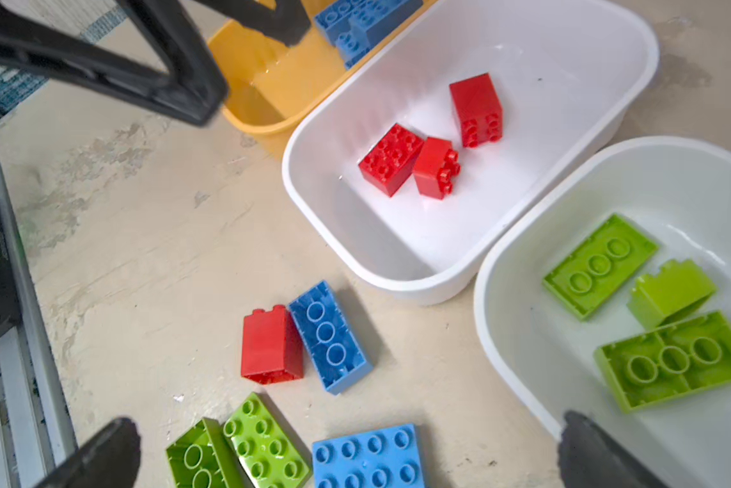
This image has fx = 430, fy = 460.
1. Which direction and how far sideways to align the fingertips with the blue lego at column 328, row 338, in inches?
0.5 in to the left
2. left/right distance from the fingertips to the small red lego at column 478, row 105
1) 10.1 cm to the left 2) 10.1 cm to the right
2
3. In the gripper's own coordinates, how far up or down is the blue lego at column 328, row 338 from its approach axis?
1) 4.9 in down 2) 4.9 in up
1
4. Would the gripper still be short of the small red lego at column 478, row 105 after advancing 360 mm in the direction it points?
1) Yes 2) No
2
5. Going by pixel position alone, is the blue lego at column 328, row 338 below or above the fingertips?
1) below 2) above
2
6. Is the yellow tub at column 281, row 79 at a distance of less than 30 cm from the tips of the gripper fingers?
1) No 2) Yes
1
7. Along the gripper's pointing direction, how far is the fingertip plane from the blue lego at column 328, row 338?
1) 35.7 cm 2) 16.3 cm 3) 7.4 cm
2
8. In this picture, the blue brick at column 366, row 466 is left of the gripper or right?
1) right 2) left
1
